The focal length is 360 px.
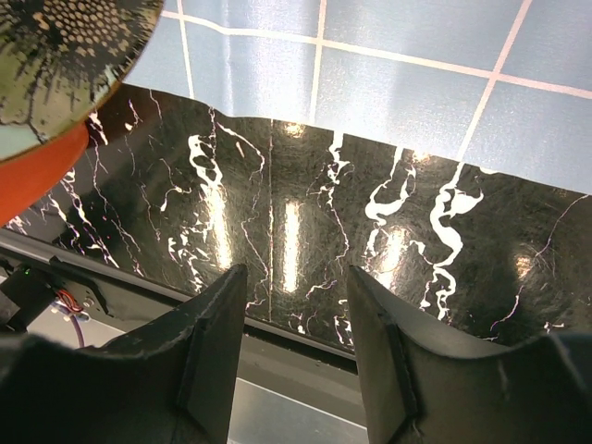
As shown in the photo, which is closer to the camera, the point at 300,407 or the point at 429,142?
the point at 429,142

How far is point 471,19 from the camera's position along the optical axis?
15.0 cm

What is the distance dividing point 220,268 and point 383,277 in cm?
15.4

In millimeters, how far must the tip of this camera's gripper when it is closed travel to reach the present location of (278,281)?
177

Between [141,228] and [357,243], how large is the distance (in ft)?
0.697

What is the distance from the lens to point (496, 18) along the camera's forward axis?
147mm

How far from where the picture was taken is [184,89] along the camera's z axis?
0.222 meters

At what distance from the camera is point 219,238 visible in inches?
12.27

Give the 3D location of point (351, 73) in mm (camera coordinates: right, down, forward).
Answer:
(26, -77, 182)

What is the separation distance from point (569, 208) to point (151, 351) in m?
0.211

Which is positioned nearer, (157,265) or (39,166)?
(39,166)

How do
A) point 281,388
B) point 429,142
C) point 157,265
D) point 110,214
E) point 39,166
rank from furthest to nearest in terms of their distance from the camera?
point 281,388 → point 157,265 → point 110,214 → point 39,166 → point 429,142

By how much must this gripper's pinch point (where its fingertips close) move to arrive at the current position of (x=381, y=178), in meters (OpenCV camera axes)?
(0.051, -0.047, 0.068)

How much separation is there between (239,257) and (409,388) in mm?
263

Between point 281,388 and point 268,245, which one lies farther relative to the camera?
point 281,388

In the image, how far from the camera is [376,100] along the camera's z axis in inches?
7.35

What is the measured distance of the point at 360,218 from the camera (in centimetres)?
24.3

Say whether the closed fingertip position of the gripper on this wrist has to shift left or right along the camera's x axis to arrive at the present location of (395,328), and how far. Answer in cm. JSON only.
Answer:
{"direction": "right", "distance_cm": 2.4}

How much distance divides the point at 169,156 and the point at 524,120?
0.225m

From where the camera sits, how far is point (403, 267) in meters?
0.258

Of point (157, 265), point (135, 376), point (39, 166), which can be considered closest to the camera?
point (135, 376)

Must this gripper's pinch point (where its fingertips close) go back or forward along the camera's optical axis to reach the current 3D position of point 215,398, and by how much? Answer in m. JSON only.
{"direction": "back", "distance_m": 0.053}

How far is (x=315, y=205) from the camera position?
0.818 ft

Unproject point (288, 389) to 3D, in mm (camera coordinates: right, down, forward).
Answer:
(-15, 210, 462)

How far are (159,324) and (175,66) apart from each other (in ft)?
0.585

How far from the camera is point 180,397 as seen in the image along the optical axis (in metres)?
0.070

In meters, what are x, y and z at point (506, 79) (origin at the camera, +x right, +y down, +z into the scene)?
(0.092, -0.066, 0.160)
